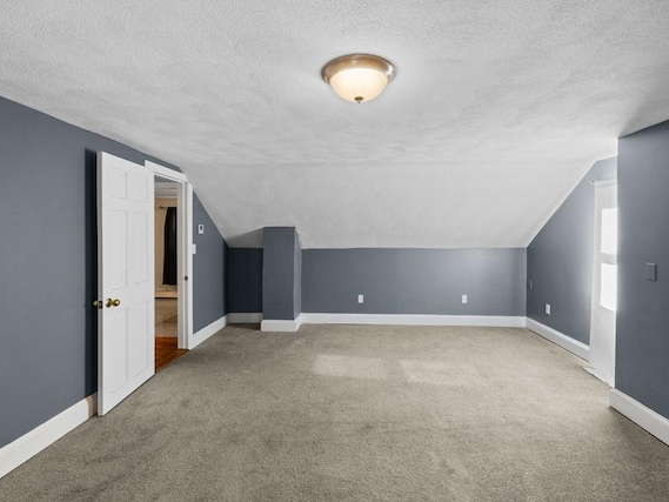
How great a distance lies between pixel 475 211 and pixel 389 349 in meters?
2.10

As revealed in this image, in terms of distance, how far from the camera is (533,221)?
493cm

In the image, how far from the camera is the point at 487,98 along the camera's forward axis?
217 cm

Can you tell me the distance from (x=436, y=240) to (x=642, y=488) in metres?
3.75

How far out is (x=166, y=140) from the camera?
10.6ft

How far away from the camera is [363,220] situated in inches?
202

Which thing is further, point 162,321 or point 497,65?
point 162,321

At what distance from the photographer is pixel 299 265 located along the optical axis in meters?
5.71

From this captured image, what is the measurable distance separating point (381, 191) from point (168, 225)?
572 centimetres

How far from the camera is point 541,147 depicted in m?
3.32

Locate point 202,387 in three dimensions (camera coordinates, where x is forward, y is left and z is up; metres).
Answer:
(3.42, 1.17, -1.22)

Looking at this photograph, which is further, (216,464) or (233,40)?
(216,464)

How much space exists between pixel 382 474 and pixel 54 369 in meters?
2.25

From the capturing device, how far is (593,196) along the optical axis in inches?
153

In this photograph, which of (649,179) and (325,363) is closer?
(649,179)

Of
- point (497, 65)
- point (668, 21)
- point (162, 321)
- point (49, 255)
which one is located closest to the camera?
point (668, 21)

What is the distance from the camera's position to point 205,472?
2.19m

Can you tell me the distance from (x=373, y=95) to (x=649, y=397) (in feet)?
9.27

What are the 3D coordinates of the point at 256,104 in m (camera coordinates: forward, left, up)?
(2.33, 0.47, 0.90)

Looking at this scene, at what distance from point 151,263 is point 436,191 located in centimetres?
322

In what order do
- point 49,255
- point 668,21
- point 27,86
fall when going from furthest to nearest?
point 49,255, point 27,86, point 668,21

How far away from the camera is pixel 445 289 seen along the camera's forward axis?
5.60 meters

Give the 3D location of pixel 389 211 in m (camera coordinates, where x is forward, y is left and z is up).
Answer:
(4.92, -0.73, 0.52)
